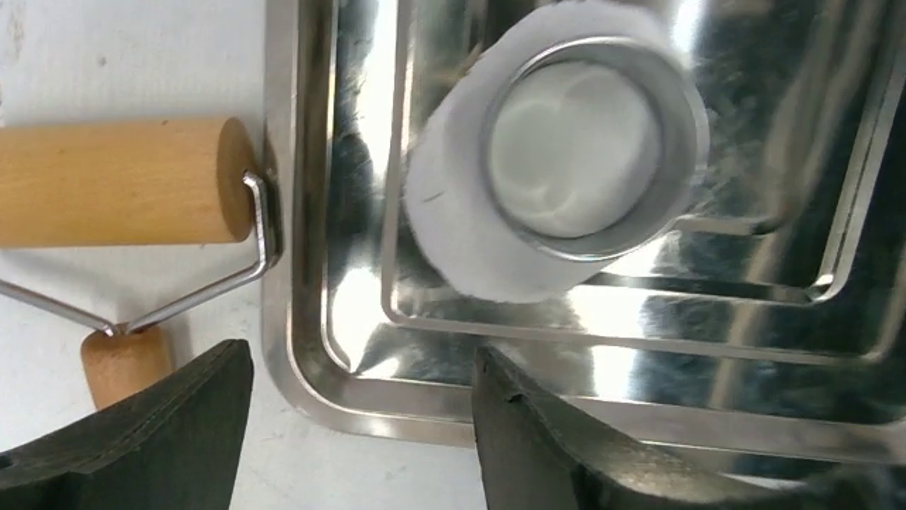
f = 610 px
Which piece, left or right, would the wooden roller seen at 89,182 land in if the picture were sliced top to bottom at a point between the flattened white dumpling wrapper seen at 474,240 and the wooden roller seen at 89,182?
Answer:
left
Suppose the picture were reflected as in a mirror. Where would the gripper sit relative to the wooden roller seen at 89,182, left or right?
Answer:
left
